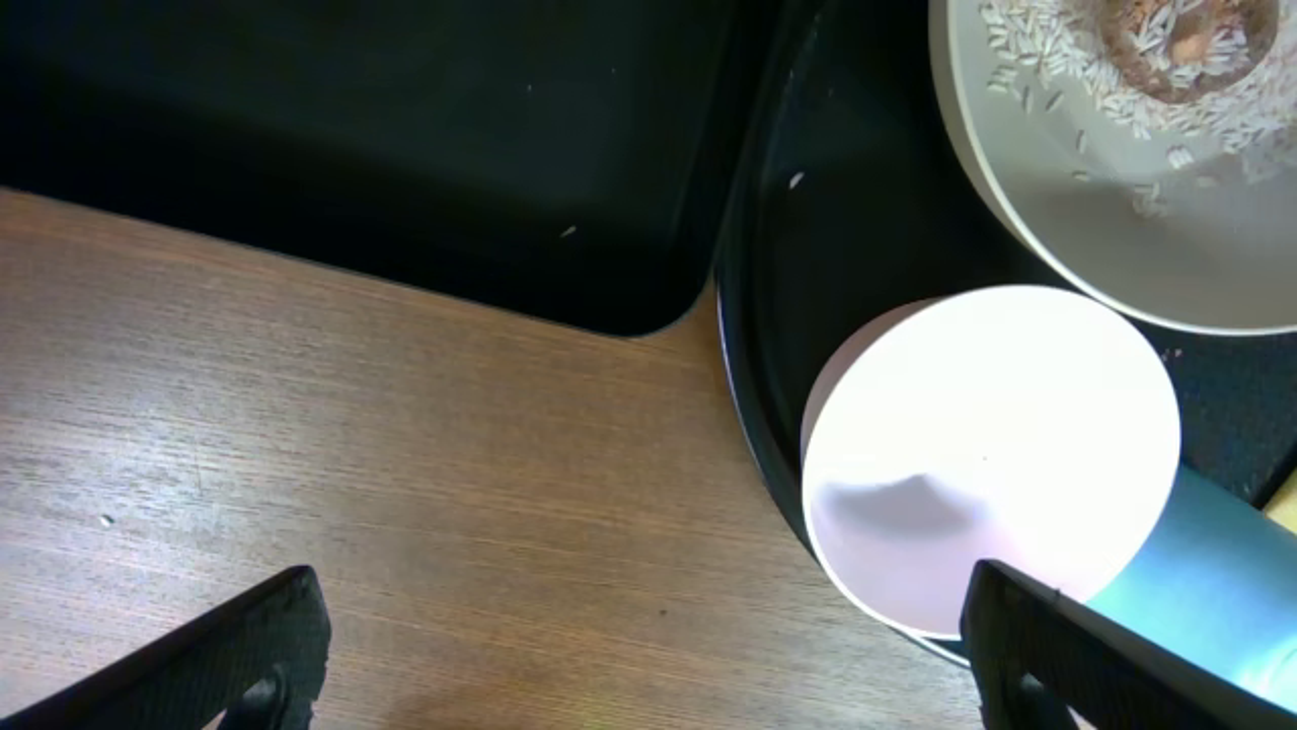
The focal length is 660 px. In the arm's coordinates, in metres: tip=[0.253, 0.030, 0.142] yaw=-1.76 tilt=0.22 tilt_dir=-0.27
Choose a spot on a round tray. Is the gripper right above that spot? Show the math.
Round tray: pixel (866, 240)
Where the gripper would land: (641, 360)
Error right in the picture ≈ 0.080 m
Error up in the picture ≈ 0.045 m
Picture right, in the arm's axes = (cos(yaw), sin(yaw)) = (cos(-1.76), sin(-1.76)) = (-0.188, -0.982)
Picture up, in the arm's axes = (-sin(yaw), cos(yaw)) = (0.982, -0.188)
Move = error right · picture right + error up · picture up = 0.080 · (-0.188, -0.982) + 0.045 · (0.982, -0.188) = (0.029, -0.087) m
Goal = tip + move = (0.253, 0.030) + (0.029, -0.087) = (0.282, -0.057) m
Length of the move = √(0.029² + (-0.087)²) = 0.092 m
Lined up (within 0.02 m)? 0.092 ≥ 0.02, so no
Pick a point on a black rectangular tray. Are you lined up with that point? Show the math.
Black rectangular tray: pixel (467, 149)
Where the gripper would land: (641, 360)
Error right in the picture ≈ -0.059 m
Error up in the picture ≈ 0.074 m
Picture right, in the arm's axes = (cos(yaw), sin(yaw)) = (cos(-1.76), sin(-1.76)) = (-0.188, -0.982)
Picture up, in the arm's axes = (-sin(yaw), cos(yaw)) = (0.982, -0.188)
Move = error right · picture right + error up · picture up = -0.059 · (-0.188, -0.982) + 0.074 · (0.982, -0.188) = (0.084, 0.044) m
Goal = tip + move = (0.253, 0.030) + (0.084, 0.044) = (0.337, 0.074) m
Length of the move = √(0.084² + 0.044²) = 0.095 m
Lined up (within 0.02 m)? 0.095 ≥ 0.02, so no
